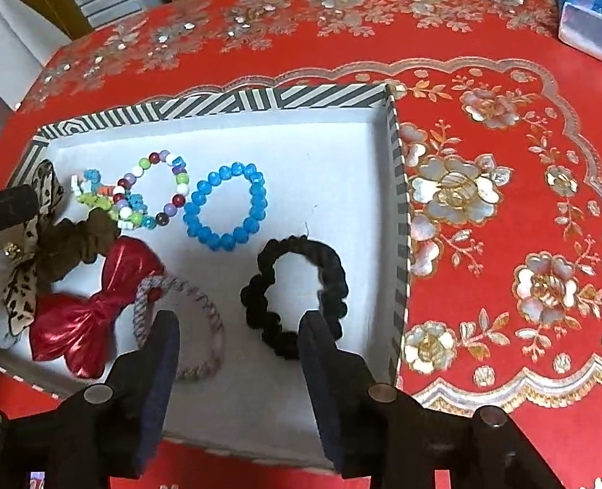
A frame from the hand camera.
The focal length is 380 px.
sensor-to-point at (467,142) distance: 24.7 centimetres
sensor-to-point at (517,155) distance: 23.6 centimetres
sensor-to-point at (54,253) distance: 23.5 centimetres
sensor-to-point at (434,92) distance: 27.5 centimetres
